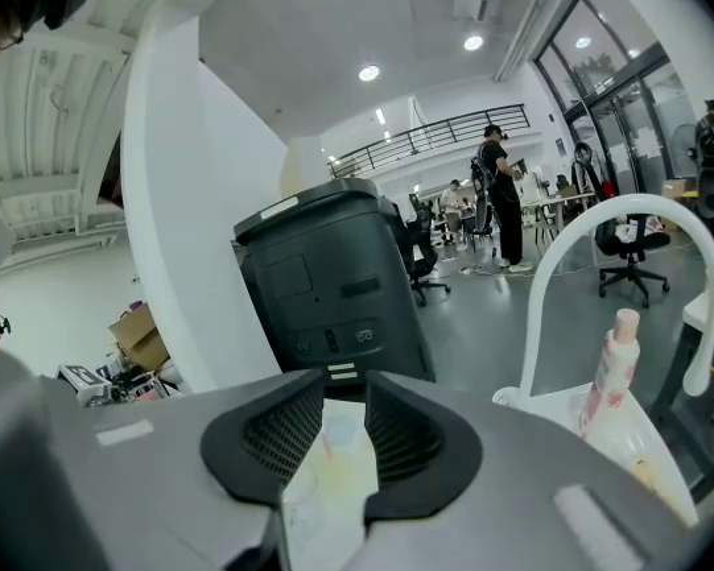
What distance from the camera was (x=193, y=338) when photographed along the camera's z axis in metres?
0.411

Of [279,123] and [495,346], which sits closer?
[495,346]

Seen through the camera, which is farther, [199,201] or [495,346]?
[495,346]

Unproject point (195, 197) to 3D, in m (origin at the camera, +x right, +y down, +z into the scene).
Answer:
(-0.488, -0.268, 0.466)

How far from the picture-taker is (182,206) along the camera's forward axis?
0.423 meters

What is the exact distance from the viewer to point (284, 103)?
13.120ft

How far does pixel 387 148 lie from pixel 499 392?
250.01 inches

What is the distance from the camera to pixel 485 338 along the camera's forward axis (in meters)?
1.310

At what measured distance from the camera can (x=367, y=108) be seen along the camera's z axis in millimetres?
4531

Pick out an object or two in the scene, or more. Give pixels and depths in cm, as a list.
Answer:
- dark machine [333, 276]: 60.6 cm

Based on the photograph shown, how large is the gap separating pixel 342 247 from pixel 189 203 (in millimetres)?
483

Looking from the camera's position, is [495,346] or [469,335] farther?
[469,335]

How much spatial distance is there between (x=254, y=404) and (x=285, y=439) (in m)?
0.029

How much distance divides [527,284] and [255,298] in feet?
7.992

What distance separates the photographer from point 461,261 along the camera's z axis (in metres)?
3.285

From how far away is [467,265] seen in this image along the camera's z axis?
296.7 cm

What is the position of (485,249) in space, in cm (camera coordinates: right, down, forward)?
(248.1, -66.6, 348.6)

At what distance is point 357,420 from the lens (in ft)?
1.248
